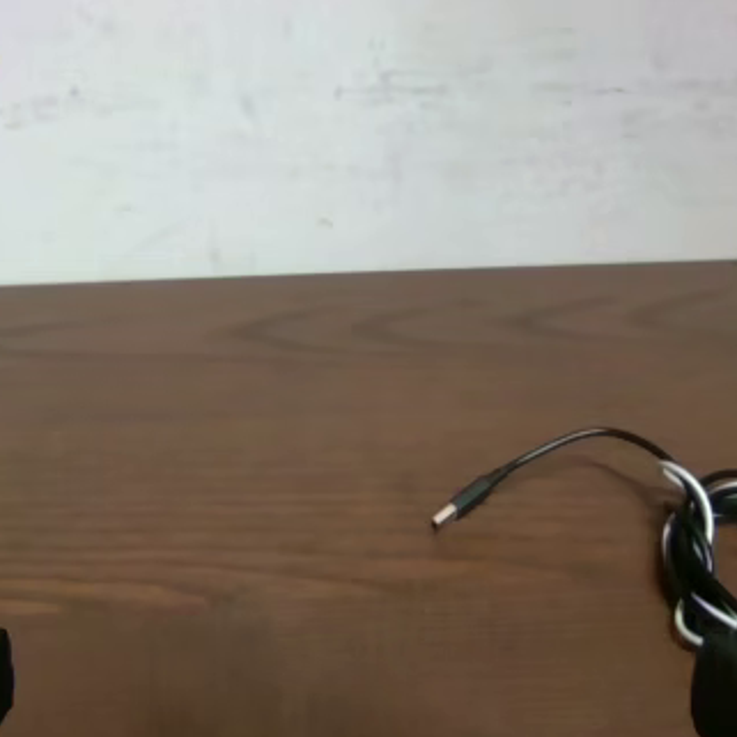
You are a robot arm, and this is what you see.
What lateral offset do the fingertips have to make up to be aligned with the coil at (696, 542)?
Right by 14.6 cm
How much more must the gripper move forward for its fingers to be level with the coil at (696, 542)?
19.0 cm
